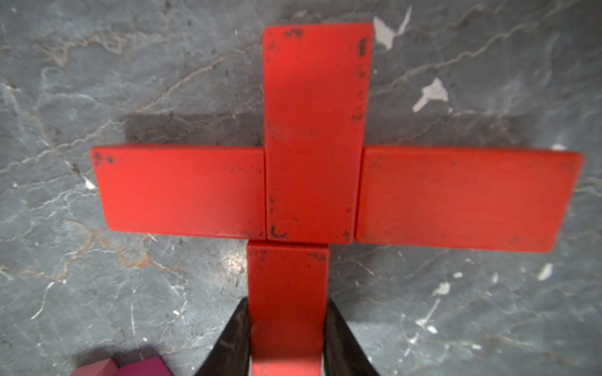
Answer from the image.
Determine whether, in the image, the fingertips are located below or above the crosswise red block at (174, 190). Below
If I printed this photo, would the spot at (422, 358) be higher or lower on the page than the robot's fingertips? Lower
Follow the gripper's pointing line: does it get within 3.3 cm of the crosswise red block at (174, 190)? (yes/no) No
